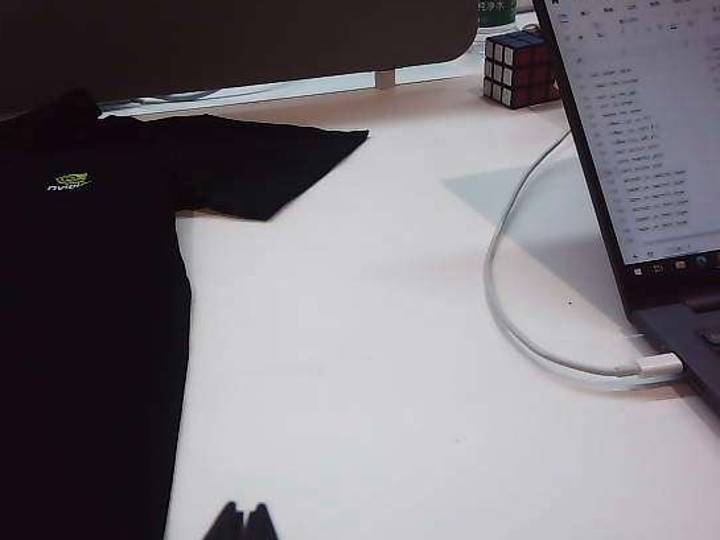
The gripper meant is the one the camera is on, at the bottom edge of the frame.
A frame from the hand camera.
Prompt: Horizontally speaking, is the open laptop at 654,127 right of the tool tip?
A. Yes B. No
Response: A

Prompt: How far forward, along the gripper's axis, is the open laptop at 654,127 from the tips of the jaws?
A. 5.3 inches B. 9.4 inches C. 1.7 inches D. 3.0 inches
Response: B

